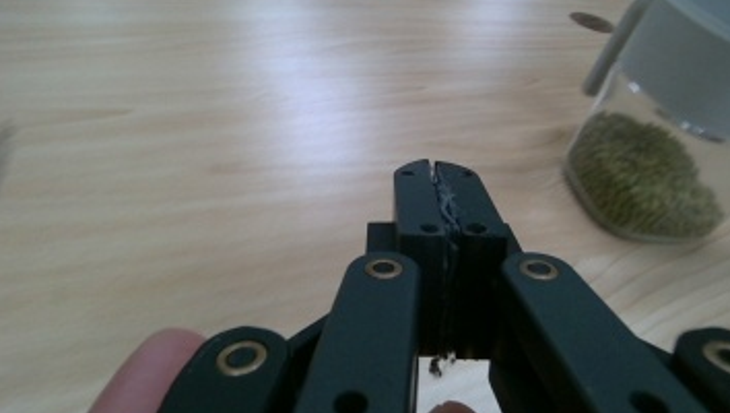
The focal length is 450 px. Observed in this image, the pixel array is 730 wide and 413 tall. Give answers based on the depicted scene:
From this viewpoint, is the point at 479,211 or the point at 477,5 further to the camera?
the point at 477,5

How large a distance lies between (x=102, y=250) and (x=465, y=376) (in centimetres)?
14.4

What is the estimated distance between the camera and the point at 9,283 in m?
0.163

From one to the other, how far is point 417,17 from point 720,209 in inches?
10.70

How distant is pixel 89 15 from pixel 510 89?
0.291m

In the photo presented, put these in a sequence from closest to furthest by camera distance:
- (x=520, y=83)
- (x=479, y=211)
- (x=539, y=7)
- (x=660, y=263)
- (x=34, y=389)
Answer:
(x=479, y=211) → (x=34, y=389) → (x=660, y=263) → (x=520, y=83) → (x=539, y=7)

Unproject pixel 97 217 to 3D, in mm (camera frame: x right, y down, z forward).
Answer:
(-108, 4, 187)

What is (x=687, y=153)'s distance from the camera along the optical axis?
18.7 centimetres

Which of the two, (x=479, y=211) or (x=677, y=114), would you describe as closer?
(x=479, y=211)

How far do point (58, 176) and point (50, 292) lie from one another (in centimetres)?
6.2

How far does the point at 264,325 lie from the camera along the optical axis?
0.164m

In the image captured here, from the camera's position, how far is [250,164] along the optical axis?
22.2 cm

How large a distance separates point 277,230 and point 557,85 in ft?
0.819

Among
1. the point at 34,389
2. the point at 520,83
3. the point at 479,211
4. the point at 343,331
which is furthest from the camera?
the point at 520,83

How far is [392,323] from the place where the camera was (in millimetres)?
63

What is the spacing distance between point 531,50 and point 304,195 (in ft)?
0.861

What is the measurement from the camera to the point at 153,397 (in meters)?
0.066

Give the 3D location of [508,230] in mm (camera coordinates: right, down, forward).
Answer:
(29, 5, 90)

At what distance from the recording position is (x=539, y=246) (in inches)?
8.20

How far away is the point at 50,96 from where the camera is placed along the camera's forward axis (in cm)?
23.7

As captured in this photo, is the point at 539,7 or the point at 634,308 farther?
the point at 539,7

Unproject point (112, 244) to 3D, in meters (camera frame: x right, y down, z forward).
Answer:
(-0.098, 0.015, 0.179)

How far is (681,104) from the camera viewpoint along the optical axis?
178mm
